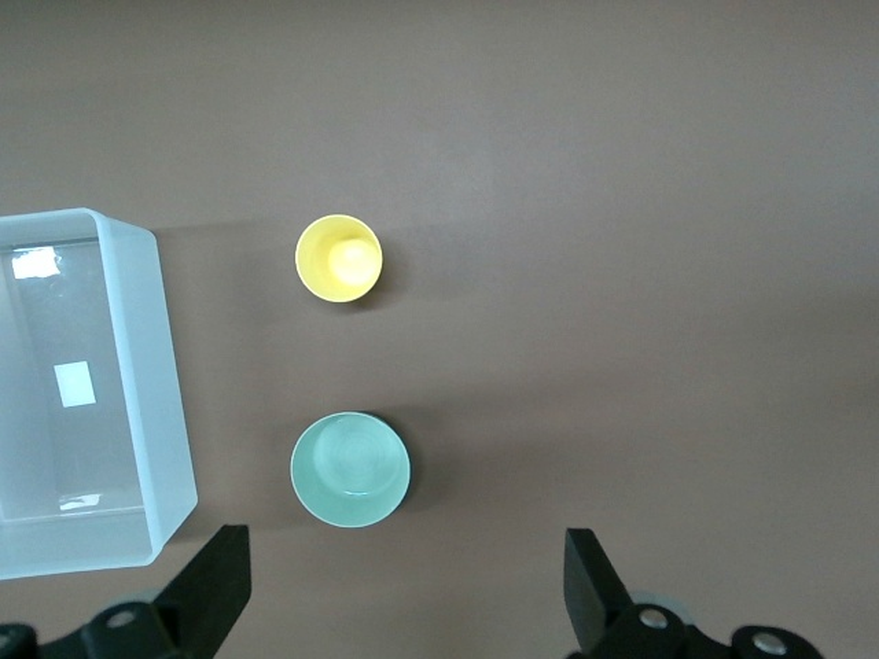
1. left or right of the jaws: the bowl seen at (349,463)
left
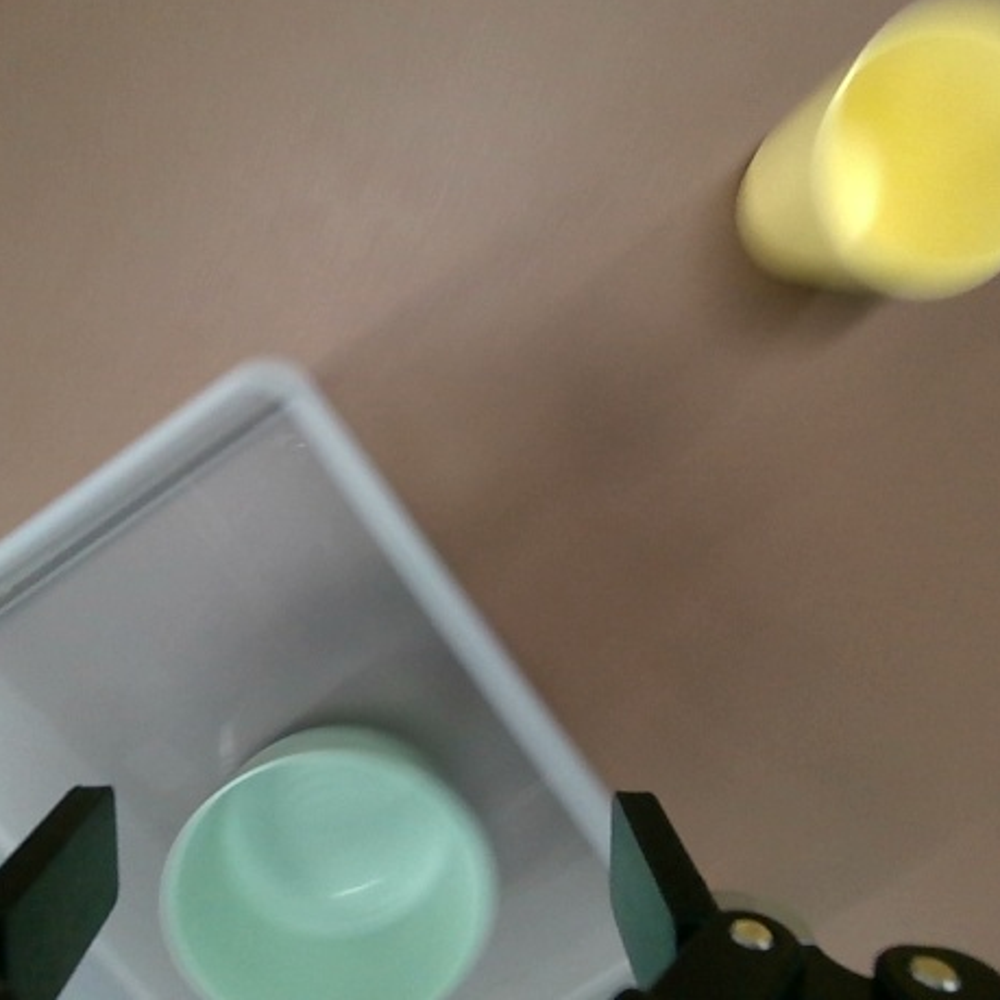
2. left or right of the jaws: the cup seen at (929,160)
right
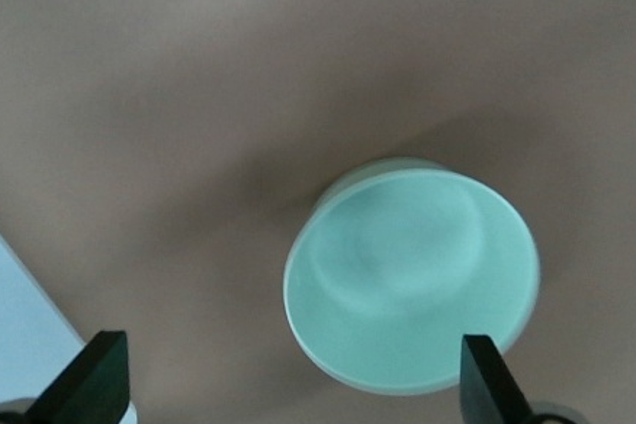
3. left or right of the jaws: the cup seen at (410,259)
right
